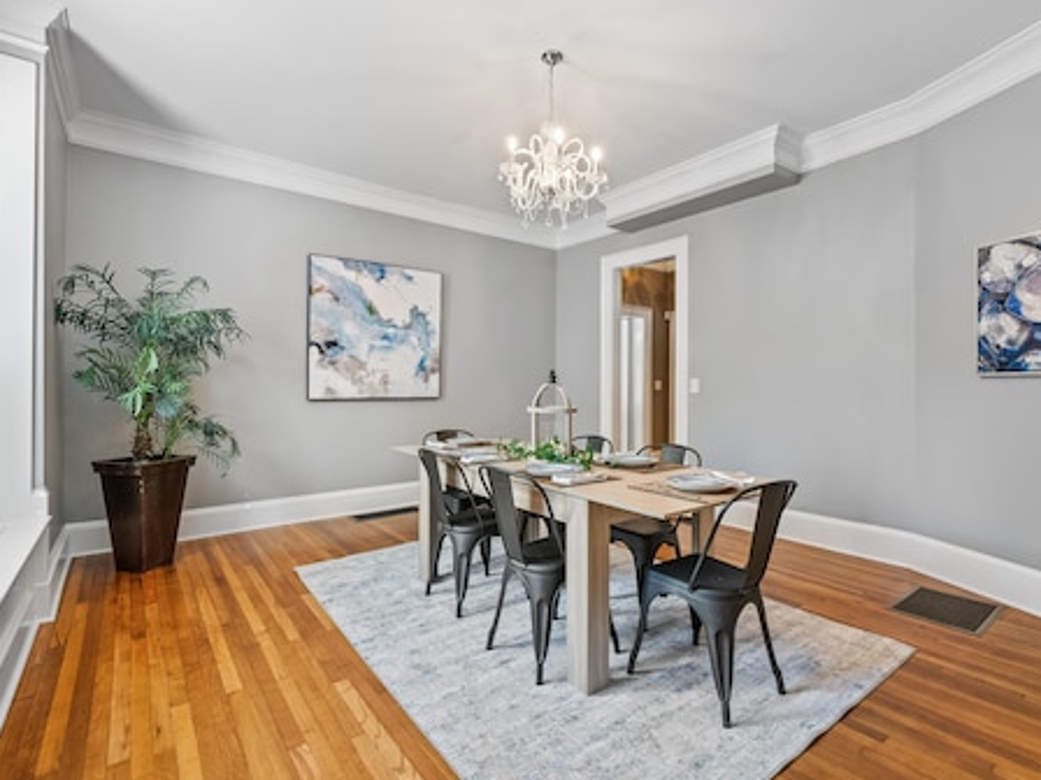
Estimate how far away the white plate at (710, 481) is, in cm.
221.3
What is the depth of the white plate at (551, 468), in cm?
247.7
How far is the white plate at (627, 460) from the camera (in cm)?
281.6
